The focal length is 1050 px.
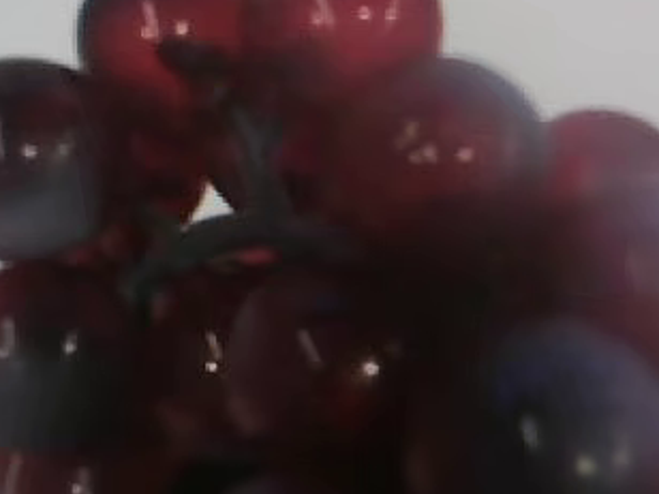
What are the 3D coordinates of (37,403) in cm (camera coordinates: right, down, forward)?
(-3.0, 1.6, 10.8)

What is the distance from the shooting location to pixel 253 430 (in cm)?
9.8

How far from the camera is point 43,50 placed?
1.295ft

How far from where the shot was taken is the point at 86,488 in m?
0.114

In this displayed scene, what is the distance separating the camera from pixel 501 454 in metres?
0.083

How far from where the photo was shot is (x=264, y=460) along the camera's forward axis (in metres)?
0.100

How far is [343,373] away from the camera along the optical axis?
9.3 centimetres

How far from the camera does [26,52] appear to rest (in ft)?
1.291

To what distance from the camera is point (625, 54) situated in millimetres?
409

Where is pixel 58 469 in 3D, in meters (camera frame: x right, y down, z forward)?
(-0.029, 0.024, 0.115)

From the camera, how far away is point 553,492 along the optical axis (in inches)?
3.20
